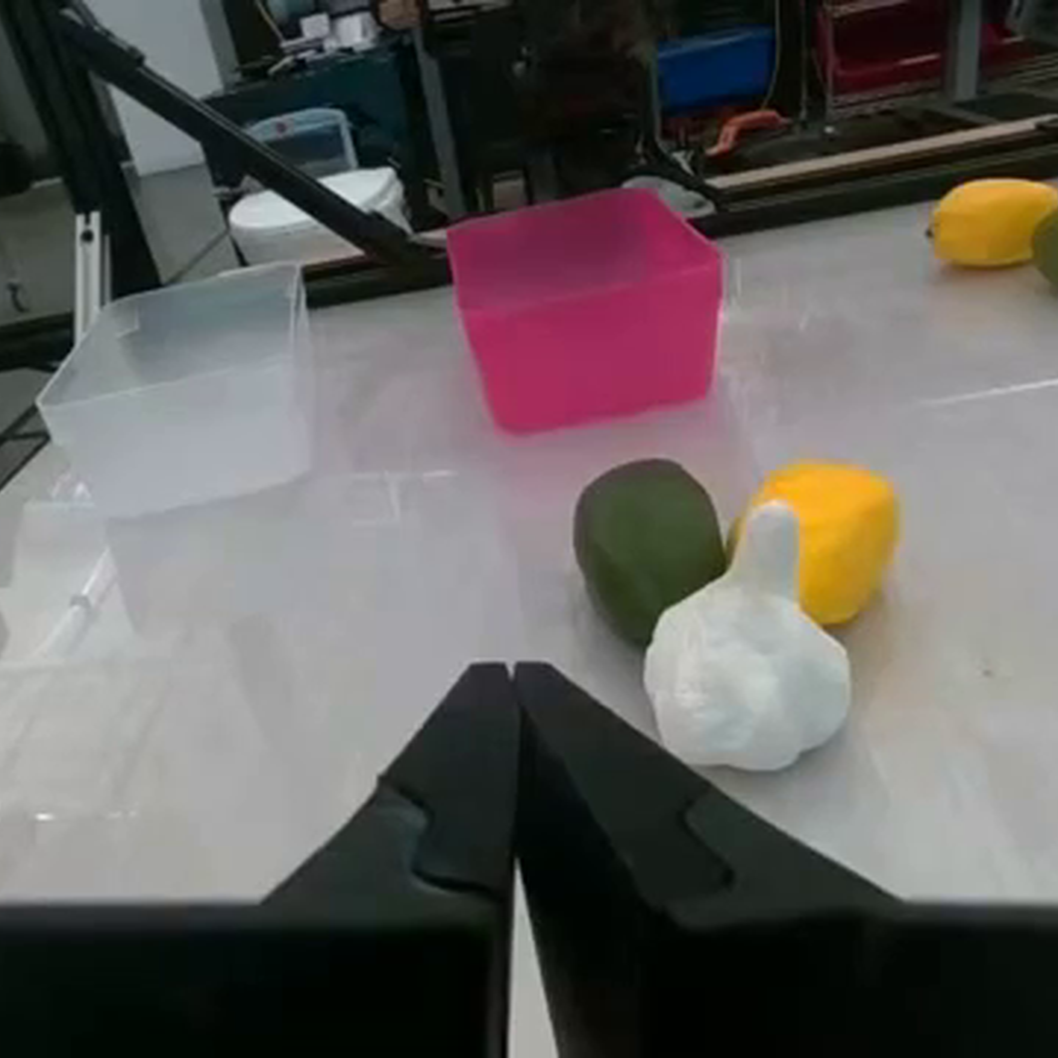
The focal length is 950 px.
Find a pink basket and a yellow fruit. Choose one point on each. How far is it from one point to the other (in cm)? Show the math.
Pink basket: at (609, 292), depth ≈ 41.9 cm
Yellow fruit: at (988, 218), depth ≈ 50.9 cm
Difference across the image ≈ 23.2 cm
Depth difference = 50.9 - 41.9 = 9.0 cm
Total distance = sqrt(difference across the image^2 + depth difference^2) = sqrt(23.2^2 + 9.0^2) = 24.9 cm
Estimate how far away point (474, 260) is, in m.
0.570
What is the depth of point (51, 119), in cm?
67.9
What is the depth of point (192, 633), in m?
0.382
